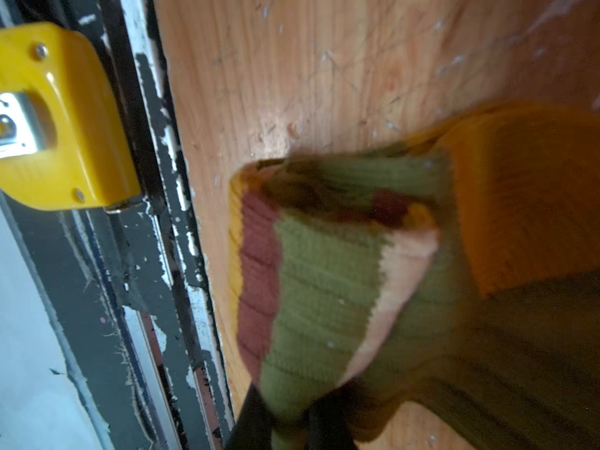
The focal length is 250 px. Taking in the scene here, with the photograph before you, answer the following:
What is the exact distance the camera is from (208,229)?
0.102m

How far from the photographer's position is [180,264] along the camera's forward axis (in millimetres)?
120

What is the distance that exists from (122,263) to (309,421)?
11.7 cm

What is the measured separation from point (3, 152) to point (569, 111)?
170 millimetres

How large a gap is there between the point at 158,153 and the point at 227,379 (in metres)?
0.110

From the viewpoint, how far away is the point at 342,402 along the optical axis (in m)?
0.070

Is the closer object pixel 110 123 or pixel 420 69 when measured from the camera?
pixel 420 69

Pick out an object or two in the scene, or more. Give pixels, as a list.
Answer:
- sock (327, 280)

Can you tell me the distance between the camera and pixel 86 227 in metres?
0.123

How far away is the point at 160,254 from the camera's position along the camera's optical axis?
11.9 centimetres

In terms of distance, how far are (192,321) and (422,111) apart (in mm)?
134

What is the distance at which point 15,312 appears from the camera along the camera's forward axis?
16.9 cm

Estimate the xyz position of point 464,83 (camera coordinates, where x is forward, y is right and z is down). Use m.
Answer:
(0.067, 0.043, -0.035)

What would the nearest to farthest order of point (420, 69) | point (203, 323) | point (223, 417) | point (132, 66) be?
point (420, 69)
point (132, 66)
point (203, 323)
point (223, 417)

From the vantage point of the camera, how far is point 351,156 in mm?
79

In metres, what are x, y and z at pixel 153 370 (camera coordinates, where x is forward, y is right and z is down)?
(0.152, -0.089, 0.083)

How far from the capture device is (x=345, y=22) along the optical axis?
0.068 meters

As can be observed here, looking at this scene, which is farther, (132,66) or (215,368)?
(215,368)
